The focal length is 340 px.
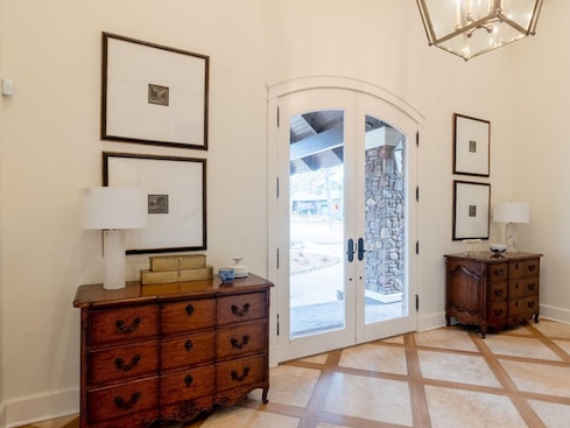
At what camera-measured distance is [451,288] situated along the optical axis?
4331 mm

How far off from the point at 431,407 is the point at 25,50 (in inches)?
151

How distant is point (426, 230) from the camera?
4212 millimetres

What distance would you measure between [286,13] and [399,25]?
1525 mm

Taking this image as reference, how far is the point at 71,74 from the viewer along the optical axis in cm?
251

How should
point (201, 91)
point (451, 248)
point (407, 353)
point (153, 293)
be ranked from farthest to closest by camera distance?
1. point (451, 248)
2. point (407, 353)
3. point (201, 91)
4. point (153, 293)

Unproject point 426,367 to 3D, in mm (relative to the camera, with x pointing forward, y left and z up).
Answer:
(3196, -1322, -1441)

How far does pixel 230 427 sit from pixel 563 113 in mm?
5445

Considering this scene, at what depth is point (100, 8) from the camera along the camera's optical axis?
2597 millimetres

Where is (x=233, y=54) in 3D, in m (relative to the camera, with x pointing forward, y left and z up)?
(3.09, 0.46, 1.43)

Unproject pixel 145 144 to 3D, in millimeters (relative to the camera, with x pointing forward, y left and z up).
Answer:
(2713, 1089, 545)

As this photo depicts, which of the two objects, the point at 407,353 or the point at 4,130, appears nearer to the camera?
the point at 4,130

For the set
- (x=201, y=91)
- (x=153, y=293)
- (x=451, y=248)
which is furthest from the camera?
(x=451, y=248)

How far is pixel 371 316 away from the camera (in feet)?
12.8

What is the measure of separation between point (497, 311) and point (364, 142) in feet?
8.39

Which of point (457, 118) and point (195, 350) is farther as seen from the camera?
point (457, 118)

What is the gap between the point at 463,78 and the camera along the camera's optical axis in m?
4.59

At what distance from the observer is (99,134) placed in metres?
2.58

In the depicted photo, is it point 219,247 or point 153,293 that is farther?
point 219,247

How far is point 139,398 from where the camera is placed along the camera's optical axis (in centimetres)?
217

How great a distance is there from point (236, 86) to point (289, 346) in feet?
8.15

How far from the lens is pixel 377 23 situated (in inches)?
153

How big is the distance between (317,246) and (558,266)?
358 cm
